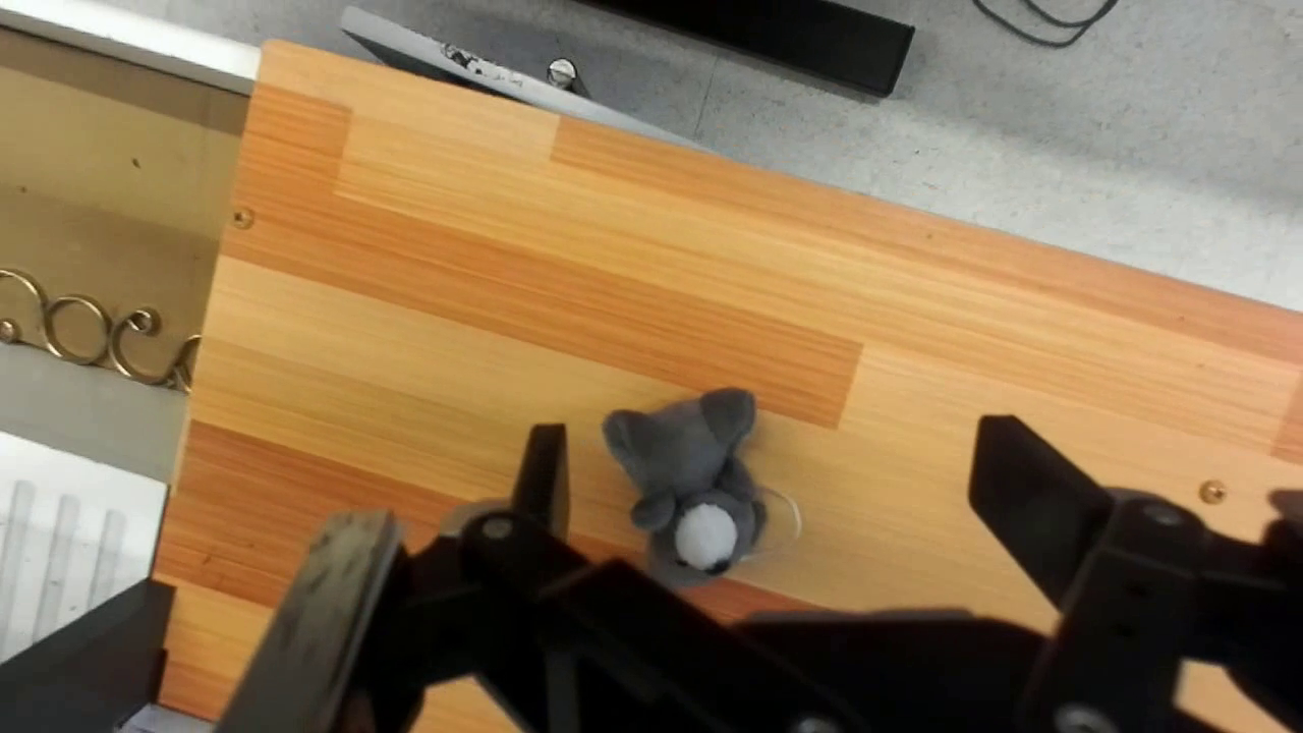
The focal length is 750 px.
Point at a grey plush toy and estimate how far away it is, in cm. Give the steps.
Location: (676, 453)
Opposite edges: (676, 402), (712, 579)
Size in pixels = sqrt((712 - 676)**2 + (579 - 402)**2) = 181 px
Physical size ~ 5.8 cm
Distance = focal length * physical size / size in pixels = 750 * 5.8 / 181 = 24.0 cm
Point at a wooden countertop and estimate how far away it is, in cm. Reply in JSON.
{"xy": [509, 316], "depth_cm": 25.3}
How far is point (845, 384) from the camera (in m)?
0.245
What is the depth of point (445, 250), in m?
0.254
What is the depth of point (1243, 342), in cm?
23.4
